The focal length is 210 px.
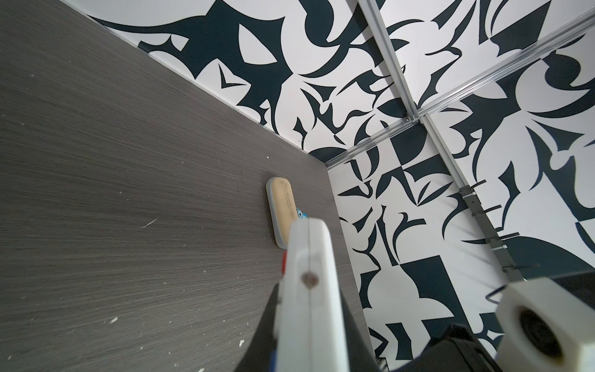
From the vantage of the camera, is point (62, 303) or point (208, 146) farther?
point (208, 146)

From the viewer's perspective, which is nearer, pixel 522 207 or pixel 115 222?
pixel 115 222

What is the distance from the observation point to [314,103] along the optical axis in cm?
69.8

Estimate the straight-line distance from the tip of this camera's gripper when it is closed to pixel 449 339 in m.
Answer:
0.126

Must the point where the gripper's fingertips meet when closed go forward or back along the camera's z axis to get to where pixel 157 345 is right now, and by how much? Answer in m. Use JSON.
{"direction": "forward", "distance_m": 0.179}

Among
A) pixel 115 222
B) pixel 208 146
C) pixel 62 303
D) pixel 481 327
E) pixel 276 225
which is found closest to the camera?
pixel 62 303

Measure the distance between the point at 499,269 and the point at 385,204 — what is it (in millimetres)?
367

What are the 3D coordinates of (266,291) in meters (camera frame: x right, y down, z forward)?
(-0.081, 0.226, 0.440)

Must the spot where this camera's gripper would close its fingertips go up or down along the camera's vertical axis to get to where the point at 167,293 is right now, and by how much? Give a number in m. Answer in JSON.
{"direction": "down", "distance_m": 0.106}

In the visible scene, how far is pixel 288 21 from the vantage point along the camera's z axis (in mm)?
475

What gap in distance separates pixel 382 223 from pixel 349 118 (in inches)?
16.15

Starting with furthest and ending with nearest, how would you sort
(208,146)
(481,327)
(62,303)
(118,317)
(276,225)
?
(481,327) → (276,225) → (208,146) → (118,317) → (62,303)

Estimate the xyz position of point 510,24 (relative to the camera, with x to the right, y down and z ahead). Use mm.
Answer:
(583, -406, 588)

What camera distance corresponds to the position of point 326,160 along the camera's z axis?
101.3 centimetres

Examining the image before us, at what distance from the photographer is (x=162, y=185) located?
355mm

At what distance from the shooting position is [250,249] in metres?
0.451

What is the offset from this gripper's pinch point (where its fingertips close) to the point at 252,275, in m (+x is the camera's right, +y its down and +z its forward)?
(-0.107, 0.138, 0.334)

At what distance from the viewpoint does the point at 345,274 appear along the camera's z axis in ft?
2.398

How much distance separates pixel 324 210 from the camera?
803 mm

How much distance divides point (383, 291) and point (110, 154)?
0.856 metres

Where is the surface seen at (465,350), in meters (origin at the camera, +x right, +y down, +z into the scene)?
(0.108, 0.109, 0.140)

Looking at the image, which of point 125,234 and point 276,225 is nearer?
point 125,234

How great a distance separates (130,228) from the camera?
0.297m

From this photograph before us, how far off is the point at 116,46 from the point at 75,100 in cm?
14.7

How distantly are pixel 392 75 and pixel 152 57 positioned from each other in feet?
2.024

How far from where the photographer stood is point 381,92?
0.719m

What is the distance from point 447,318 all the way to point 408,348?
0.162m
